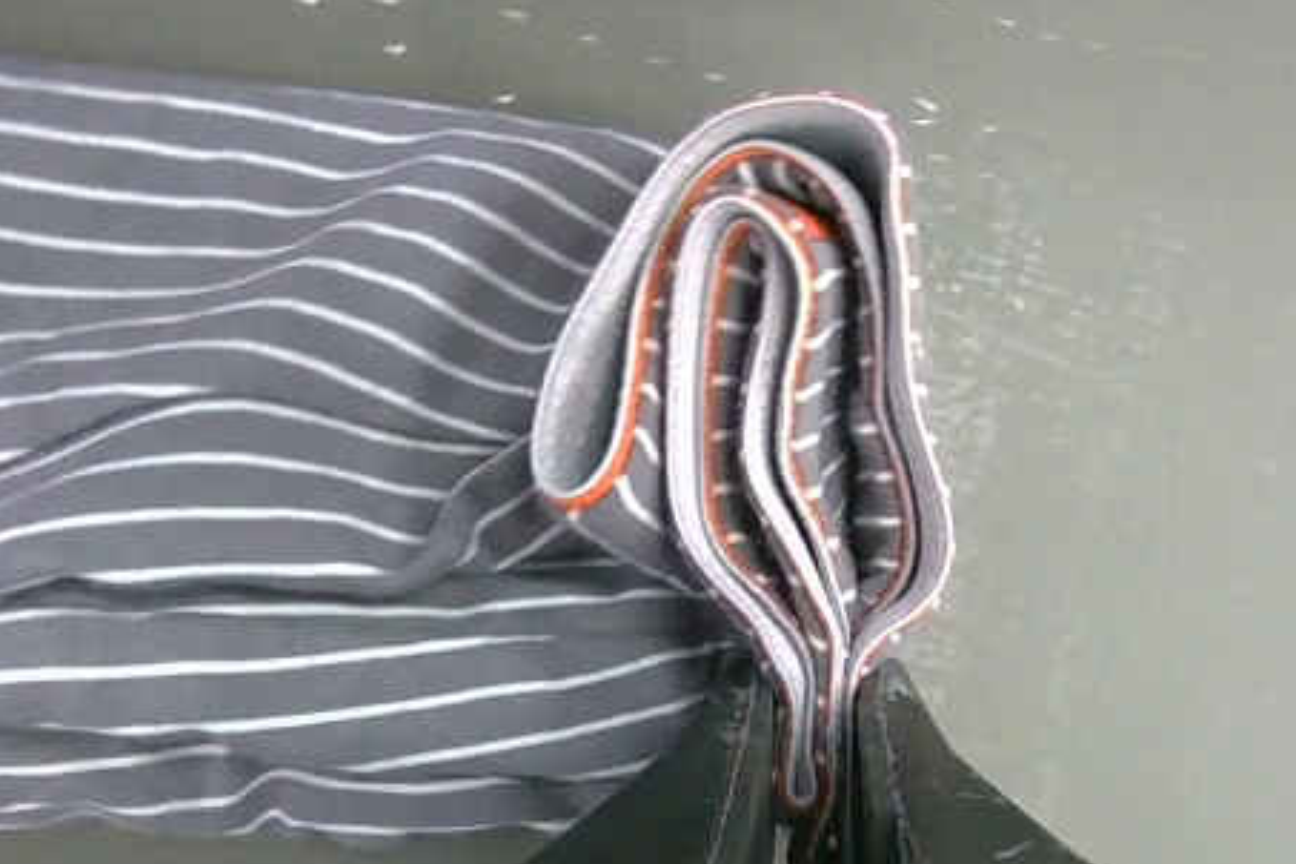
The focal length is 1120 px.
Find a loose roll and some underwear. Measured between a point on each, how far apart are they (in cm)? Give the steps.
Loose roll: at (753, 404), depth ~ 13.0 cm
Underwear: at (227, 516), depth ~ 12.7 cm
Gap across the image ~ 6.2 cm
Depth gap = 13.0 - 12.7 = 0.3 cm
Distance = sqrt(gap across the image**2 + depth gap**2) = sqrt(6.2**2 + 0.3**2) = 6.2 cm
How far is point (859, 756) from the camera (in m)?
0.126
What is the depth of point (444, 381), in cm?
14.0
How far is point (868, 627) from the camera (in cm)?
13.4
